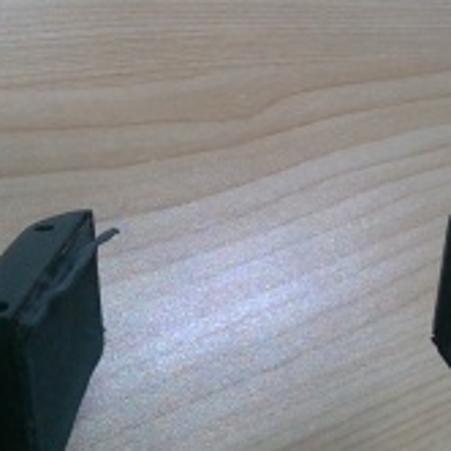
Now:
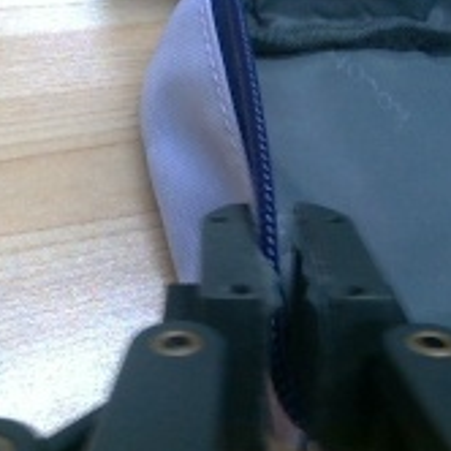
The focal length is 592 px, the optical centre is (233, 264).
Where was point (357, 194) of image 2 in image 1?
out of view
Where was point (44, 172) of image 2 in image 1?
out of view
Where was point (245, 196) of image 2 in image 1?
out of view
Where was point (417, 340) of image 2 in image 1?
on the gripper
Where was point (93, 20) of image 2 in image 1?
out of view
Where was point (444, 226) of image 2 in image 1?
out of view
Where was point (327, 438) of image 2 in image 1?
on the gripper
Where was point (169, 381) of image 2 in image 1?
on the gripper
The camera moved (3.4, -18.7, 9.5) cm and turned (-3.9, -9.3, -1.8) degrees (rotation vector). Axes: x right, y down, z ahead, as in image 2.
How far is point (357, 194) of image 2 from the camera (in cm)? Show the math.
Match in image 1: out of view, so can't triangulate
Depth by eye ≈ 12.8 cm
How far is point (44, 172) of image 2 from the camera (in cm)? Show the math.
Match in image 1: out of view, so can't triangulate
Depth by eye ≈ 12.8 cm
